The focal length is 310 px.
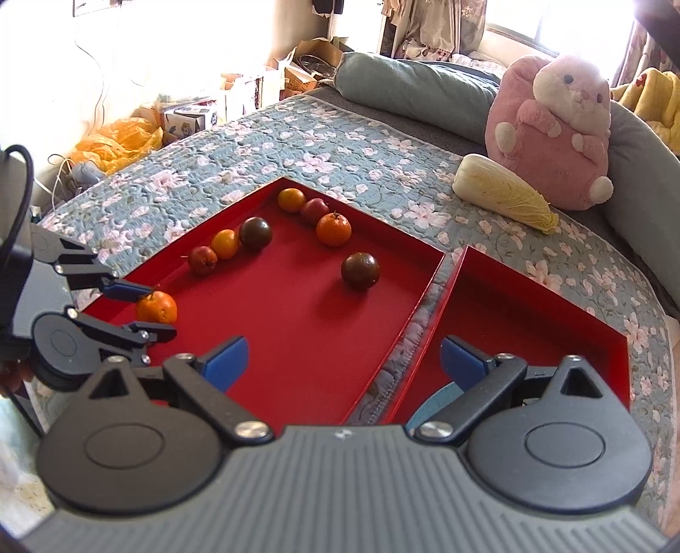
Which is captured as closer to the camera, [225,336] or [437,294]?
[225,336]

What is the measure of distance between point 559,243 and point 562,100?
0.289 metres

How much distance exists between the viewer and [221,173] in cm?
45.4

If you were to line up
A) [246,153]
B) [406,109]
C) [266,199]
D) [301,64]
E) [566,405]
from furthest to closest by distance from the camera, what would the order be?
[301,64] → [406,109] → [246,153] → [266,199] → [566,405]

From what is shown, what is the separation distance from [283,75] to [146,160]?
149.4 cm

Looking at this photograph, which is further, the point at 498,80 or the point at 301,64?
the point at 301,64

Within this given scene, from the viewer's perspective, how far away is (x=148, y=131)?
103.4cm

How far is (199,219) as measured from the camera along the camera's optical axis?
37.5cm

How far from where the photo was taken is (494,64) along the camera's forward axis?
1705mm

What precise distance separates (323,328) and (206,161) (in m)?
0.360

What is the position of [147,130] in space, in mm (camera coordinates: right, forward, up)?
(-810, 1035, 540)

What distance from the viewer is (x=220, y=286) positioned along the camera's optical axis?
30.8cm

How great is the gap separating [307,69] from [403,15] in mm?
797

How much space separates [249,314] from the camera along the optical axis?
291 millimetres

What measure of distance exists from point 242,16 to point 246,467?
196.2 cm

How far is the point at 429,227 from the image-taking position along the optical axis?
1.415 ft

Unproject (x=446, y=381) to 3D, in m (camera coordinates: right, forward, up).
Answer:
(0.094, 0.268, -0.110)

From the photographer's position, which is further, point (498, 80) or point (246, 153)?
point (498, 80)

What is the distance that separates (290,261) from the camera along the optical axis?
34.9cm

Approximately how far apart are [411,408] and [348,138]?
0.521m

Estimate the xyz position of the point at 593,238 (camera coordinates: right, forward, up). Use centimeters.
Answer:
(51.6, 50.7, 4.8)

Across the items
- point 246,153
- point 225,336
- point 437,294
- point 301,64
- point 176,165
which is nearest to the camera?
point 225,336

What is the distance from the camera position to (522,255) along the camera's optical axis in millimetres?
421
